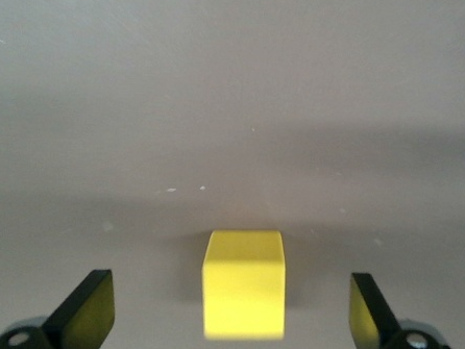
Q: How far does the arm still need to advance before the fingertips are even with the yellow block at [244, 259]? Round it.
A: 8 cm
